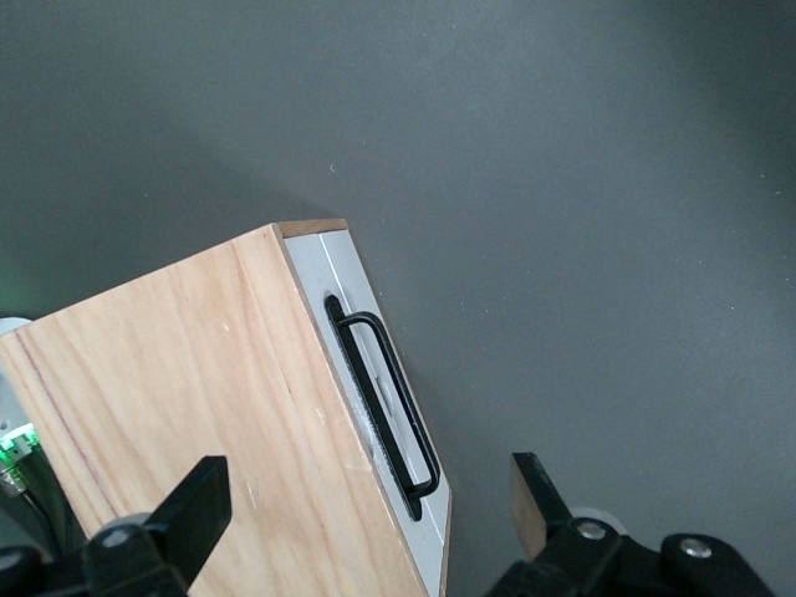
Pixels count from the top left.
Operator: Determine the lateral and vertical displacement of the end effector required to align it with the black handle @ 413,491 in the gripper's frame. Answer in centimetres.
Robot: 2.0 to the right / 11.9 down
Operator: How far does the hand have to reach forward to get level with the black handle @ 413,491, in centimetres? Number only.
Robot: 23.5
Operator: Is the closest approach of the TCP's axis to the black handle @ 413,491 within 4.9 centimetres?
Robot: no
